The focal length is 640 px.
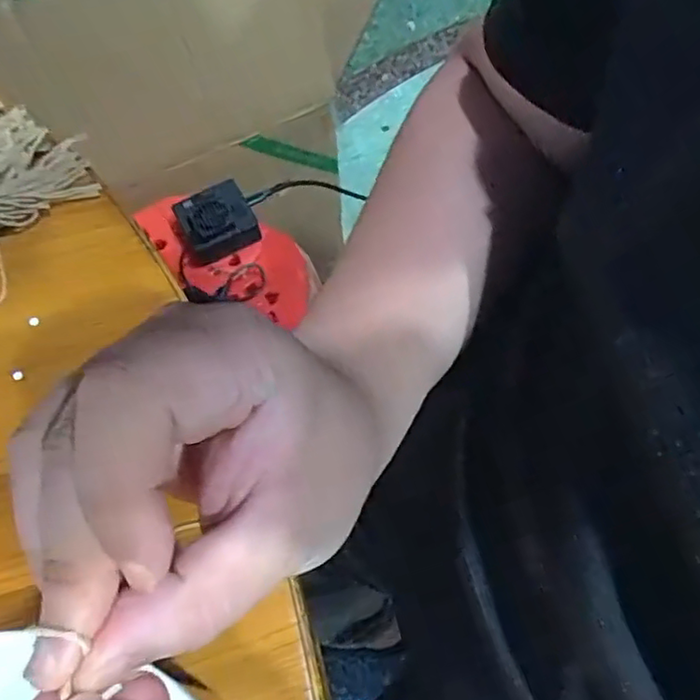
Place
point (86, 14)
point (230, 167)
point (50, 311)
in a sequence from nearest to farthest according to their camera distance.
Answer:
point (50, 311), point (86, 14), point (230, 167)

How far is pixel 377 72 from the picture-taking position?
1472 millimetres

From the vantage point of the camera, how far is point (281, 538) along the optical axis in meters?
0.182

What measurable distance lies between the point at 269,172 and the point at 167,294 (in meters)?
0.548

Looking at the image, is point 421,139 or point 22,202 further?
point 22,202

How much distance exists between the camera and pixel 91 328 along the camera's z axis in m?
0.375

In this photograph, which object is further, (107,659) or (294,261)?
(294,261)

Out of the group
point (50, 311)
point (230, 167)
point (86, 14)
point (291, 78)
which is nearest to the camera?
point (50, 311)

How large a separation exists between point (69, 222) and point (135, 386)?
0.294m

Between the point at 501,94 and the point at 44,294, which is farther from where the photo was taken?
the point at 44,294

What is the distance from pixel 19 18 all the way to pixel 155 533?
64.1 cm

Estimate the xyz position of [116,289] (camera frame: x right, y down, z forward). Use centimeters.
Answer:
(-13.9, -3.6, 38.3)

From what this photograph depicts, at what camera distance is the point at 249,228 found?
2.292ft

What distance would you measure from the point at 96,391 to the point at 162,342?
2.0 cm

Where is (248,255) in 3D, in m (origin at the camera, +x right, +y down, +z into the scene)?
(-0.113, -0.105, 0.715)

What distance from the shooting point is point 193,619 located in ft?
0.532

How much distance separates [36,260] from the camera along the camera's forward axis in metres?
0.386

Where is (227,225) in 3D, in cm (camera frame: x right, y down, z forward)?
(-13.1, -13.4, 68.9)

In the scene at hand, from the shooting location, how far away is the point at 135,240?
0.394 m

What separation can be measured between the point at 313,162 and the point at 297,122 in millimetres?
83

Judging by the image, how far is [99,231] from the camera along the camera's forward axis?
0.396 meters

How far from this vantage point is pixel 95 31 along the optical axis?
2.129 feet

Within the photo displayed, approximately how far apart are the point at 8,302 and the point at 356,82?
1232 mm
